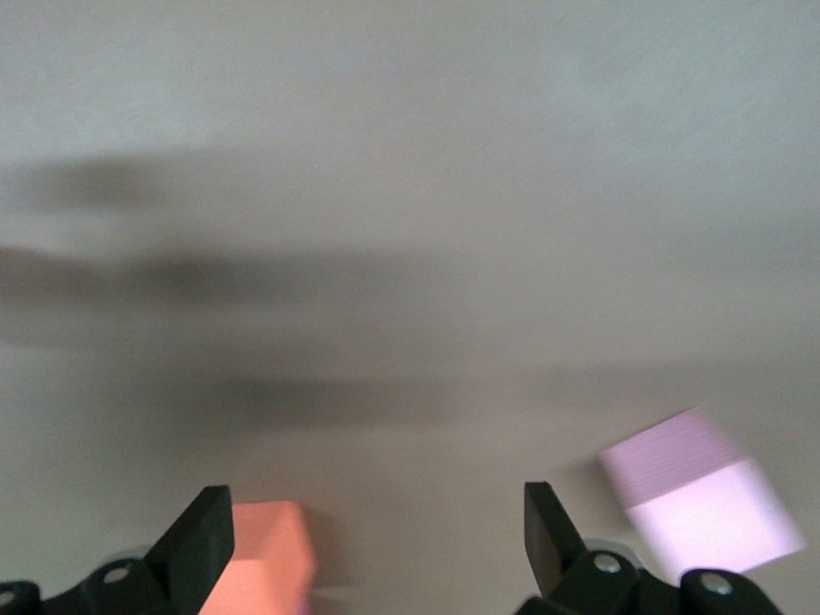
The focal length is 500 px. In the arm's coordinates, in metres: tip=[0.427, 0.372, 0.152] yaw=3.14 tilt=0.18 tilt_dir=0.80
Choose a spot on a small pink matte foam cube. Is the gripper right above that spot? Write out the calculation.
Small pink matte foam cube: pixel (705, 506)
Going straight down, the gripper lands at: (425, 343)
Error right in the image ≈ 0.155 m
Error up in the image ≈ -0.070 m
Image right, in the arm's axes = (cos(yaw), sin(yaw)) = (cos(3.14), sin(3.14)) = (-1.000, 0.002)
Image up, in the arm's axes = (-sin(yaw), cos(yaw)) = (-0.002, -1.000)
Move = error right × image right + error up × image up = 0.155 × (-1.000, 0.002) + (-0.070) × (-0.002, -1.000) = (-0.155, 0.070) m
New position = tip + move = (0.427, 0.372) + (-0.155, 0.070) = (0.272, 0.442) m
Distance to move = √((-0.155)² + 0.070²) = 0.170 m
Lined up (within 0.02 m)? 0.170 ≥ 0.02, so no
